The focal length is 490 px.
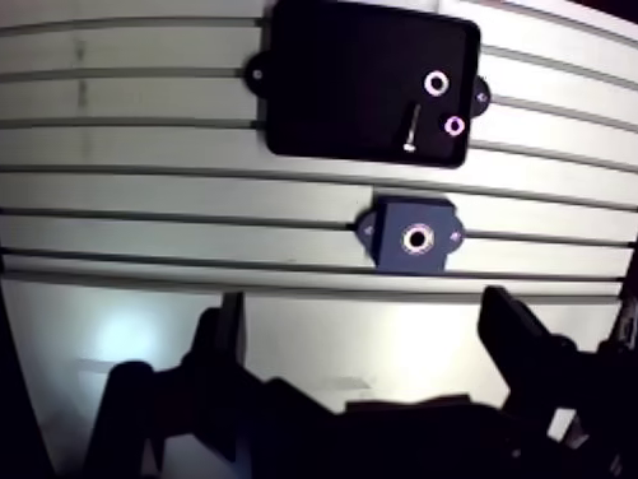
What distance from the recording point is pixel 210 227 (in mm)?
494

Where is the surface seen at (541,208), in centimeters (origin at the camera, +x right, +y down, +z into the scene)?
(25.6, -3.6, 51.9)

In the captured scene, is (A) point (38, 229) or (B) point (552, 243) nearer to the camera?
(A) point (38, 229)

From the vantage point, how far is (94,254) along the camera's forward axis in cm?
49.8

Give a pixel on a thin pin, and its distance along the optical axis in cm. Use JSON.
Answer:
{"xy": [410, 129], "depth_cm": 45.7}

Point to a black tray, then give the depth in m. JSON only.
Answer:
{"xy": [334, 78], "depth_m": 0.442}

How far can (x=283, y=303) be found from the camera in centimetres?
52.4

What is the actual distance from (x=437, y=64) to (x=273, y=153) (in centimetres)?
18.2

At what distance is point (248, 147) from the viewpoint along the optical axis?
466 millimetres

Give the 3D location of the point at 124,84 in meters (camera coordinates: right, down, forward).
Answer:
(-0.186, -0.151, 0.429)

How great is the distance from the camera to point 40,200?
46.3 cm

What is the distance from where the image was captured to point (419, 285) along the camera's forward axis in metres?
0.545

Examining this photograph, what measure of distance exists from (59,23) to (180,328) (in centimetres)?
35.3

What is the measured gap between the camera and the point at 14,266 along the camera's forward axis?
1.607ft

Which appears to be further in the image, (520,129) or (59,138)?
(520,129)

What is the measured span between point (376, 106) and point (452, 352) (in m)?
0.313

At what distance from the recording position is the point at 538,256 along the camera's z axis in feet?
1.783

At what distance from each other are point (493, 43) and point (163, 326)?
18.32 inches
